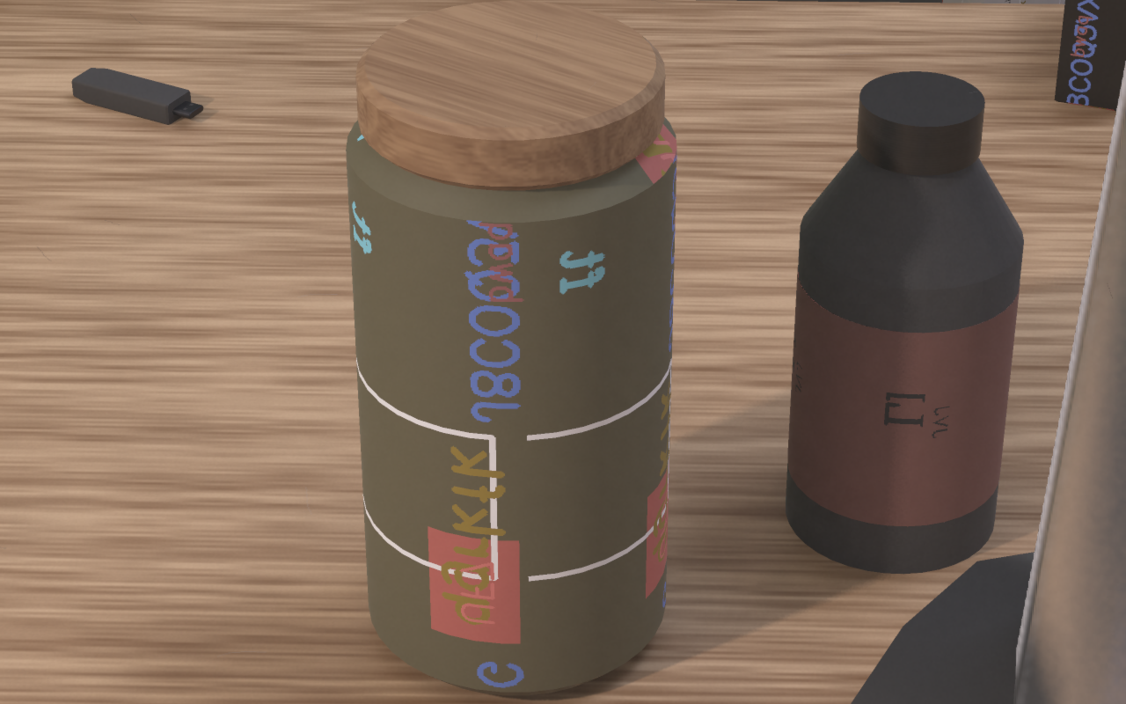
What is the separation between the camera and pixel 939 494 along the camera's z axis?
0.663 meters

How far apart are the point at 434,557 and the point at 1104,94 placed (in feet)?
1.251

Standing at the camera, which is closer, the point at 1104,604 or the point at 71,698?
the point at 1104,604

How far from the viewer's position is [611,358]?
585 mm

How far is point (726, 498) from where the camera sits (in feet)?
2.309

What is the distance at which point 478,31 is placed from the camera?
0.592 meters

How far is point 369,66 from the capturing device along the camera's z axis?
1.893ft

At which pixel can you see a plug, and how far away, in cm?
(135, 95), 89.1 cm

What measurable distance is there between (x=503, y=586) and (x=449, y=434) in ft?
0.138

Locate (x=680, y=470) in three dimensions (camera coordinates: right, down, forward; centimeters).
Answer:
(3.2, 3.2, 71.5)

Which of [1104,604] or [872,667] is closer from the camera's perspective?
[1104,604]

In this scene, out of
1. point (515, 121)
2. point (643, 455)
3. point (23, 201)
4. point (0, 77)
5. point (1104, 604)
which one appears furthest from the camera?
point (0, 77)

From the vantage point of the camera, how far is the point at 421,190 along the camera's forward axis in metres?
0.564

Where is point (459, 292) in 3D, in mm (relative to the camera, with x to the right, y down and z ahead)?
(-22, -13, 569)

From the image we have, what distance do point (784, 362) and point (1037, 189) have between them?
0.138m

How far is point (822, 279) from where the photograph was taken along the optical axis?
0.643 m

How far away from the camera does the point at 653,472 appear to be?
61.6 centimetres

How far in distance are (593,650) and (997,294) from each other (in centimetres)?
13.1
